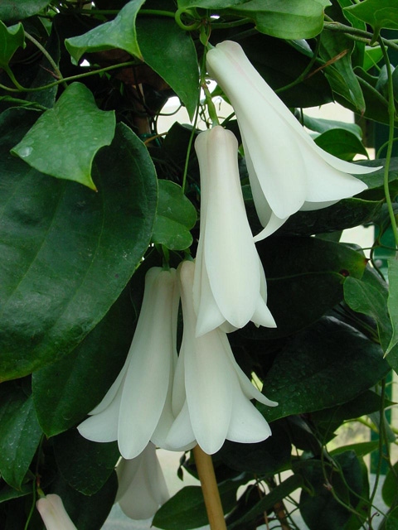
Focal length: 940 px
(1) Tell me how far into the scene the cluster of white flowers sits, measured from the camera.
Options: 13.8 inches | 29.4 inches | 133.3 inches | 62.6 inches
Solution: 13.8 inches
(2) Let me know the depth of the dark green glossy leaf at (84,372).
Options: 26.9 inches | 16.1 inches
Solution: 16.1 inches
(3) In terms of distance to the camera, which is greater: the drooping flower bell at (226,243) or the spot at (95,359)?
Options: the drooping flower bell at (226,243) | the spot at (95,359)
Solution: the spot at (95,359)
(4) Quick one: depth of the spot at (335,378)?
Options: 17.6 inches | 30.2 inches
Solution: 17.6 inches
(5) I'd like the distance from the camera to the spot at (396,3).
Options: 23.7 inches | 15.3 inches | 9.9 inches
Solution: 15.3 inches
(6) What's the range from the camera to the spot at (79,192)?
Options: 14.3 inches | 2.6 inches | 8.1 inches | 4.6 inches
Solution: 14.3 inches
(7) How much is the distance from the dark green glossy leaf at (84,372) to the spot at (95,359)?
Solution: 0.3 inches
